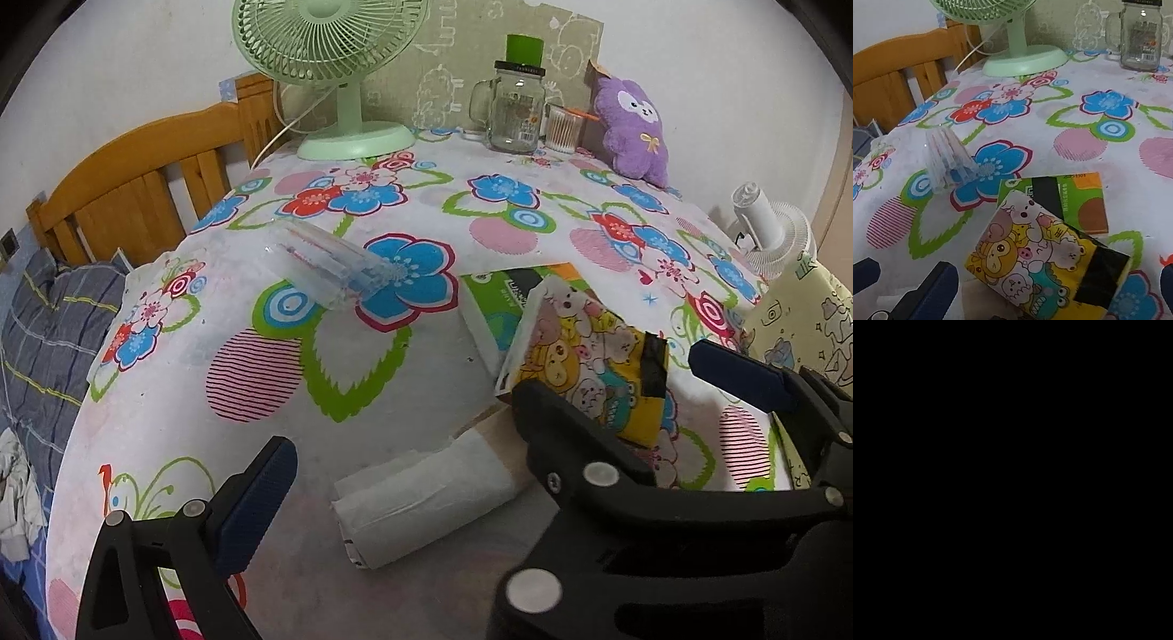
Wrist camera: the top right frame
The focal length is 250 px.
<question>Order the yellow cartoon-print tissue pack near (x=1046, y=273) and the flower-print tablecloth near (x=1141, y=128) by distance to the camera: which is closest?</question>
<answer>The nearer one is the yellow cartoon-print tissue pack.</answer>
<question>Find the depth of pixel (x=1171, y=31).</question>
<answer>I'd say 41.8 cm.</answer>
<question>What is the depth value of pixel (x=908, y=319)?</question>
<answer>Its depth is about 6.6 cm.</answer>
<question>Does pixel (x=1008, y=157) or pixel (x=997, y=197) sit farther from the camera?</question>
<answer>Pixel (x=1008, y=157) is more distant.</answer>
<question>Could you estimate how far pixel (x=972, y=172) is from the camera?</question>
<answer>That's 22.6 cm.</answer>
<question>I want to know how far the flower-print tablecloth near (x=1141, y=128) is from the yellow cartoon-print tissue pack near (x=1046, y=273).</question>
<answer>Somewhere around 20.3 cm.</answer>
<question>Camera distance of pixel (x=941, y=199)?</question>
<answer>Estimated at 21.6 cm.</answer>
